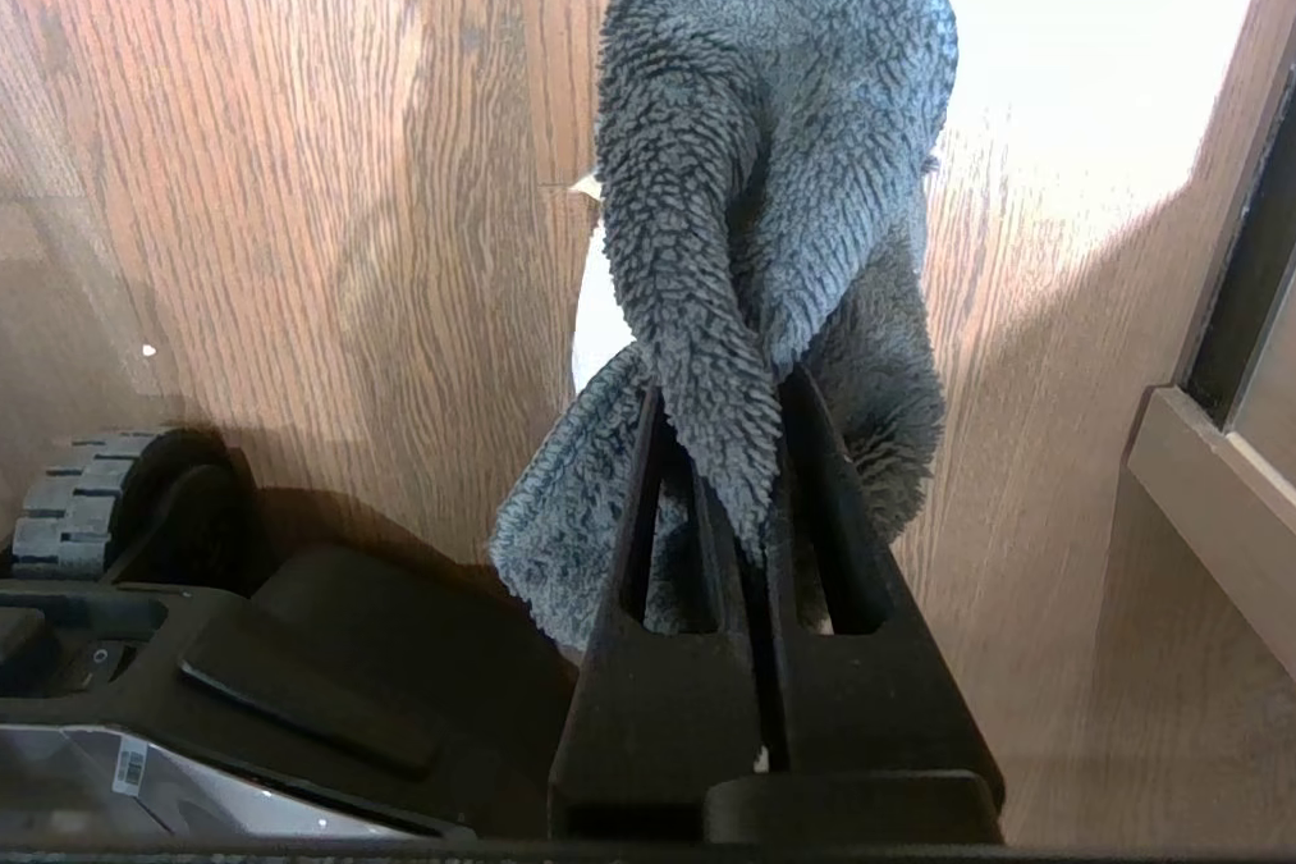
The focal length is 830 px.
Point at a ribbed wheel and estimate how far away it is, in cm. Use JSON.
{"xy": [88, 503], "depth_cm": 42.9}
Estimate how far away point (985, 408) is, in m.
0.515
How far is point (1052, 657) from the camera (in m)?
0.611
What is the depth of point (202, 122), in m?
0.436
